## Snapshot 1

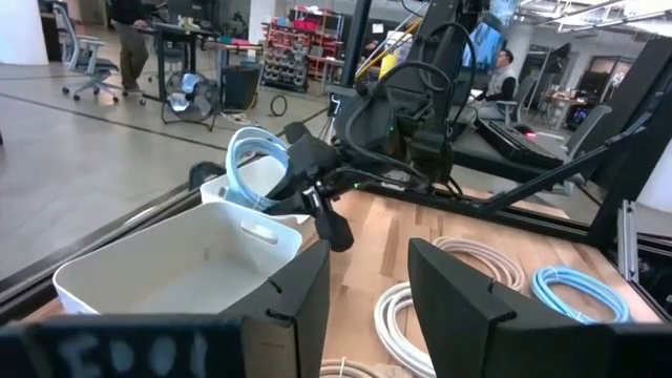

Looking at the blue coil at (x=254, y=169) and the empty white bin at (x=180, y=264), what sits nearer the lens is the empty white bin.
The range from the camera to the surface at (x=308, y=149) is 41.6 centimetres.
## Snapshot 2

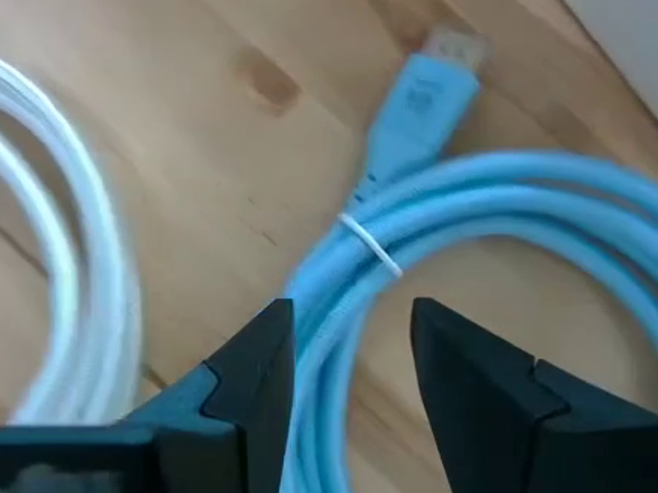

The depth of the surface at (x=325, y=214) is 13.8 centimetres.
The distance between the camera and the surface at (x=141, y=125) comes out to 14.1 centimetres.
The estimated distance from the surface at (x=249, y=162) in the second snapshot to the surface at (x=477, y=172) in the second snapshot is 6.3 centimetres.
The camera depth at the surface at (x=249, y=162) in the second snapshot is 14.0 centimetres.
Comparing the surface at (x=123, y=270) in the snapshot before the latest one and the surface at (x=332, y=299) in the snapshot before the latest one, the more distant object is the surface at (x=332, y=299) in the snapshot before the latest one.
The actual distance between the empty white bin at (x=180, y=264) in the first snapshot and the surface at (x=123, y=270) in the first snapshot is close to 6.8 centimetres.
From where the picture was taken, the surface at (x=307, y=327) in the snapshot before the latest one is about 6.9 centimetres away.
